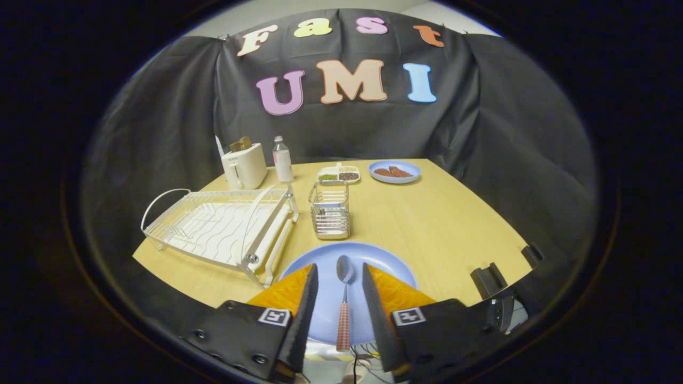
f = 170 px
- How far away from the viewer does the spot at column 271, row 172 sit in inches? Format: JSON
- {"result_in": 29.0}
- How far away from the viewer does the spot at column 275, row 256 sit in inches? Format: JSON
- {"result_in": 12.0}
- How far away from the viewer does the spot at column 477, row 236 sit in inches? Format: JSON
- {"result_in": 13.0}
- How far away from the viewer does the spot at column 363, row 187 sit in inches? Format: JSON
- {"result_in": 22.0}
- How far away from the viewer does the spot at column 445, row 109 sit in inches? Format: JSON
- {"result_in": 27.1}
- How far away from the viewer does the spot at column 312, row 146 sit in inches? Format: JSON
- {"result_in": 35.0}
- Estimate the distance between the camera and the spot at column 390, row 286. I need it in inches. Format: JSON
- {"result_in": 4.0}
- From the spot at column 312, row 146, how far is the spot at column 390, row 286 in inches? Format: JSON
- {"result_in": 35.4}
